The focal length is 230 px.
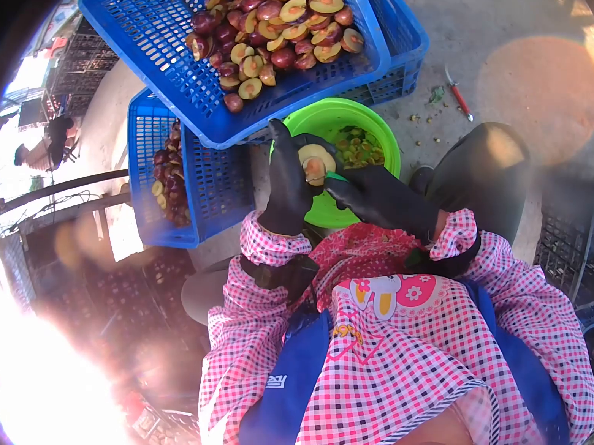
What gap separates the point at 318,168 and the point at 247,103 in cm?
30.6

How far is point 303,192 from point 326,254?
0.209m

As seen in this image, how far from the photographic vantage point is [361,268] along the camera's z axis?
34.0 centimetres

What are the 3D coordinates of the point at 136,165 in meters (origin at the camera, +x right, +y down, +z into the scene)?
(-0.610, -0.212, 0.702)

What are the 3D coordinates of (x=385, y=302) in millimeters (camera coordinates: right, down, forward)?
(101, 94, 247)

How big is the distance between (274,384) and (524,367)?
0.771ft

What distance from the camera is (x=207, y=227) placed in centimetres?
64.7

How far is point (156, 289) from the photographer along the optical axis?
86.9 cm

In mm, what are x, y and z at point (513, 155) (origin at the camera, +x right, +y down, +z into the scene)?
(266, -90, 189)

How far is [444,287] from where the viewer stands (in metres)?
0.214

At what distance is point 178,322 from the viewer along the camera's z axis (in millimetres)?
898

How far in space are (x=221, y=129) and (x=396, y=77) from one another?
1.307 ft

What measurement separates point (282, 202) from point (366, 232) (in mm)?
252

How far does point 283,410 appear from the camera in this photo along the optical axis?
6.35 inches

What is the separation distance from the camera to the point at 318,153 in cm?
29.1

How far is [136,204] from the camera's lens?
28.62 inches

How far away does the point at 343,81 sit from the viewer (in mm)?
316

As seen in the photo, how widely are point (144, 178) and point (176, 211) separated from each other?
188 mm
